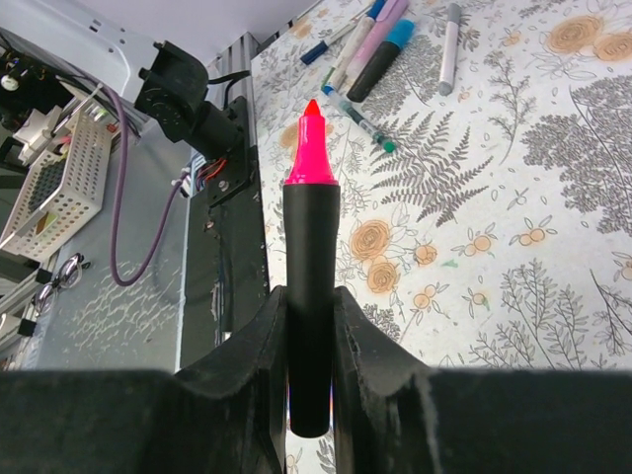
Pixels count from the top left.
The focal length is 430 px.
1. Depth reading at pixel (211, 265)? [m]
0.494
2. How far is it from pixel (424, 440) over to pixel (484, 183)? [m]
0.330
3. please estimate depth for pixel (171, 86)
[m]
0.490
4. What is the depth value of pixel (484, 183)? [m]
0.335
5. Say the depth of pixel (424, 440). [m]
0.035
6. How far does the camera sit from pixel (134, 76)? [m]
0.475
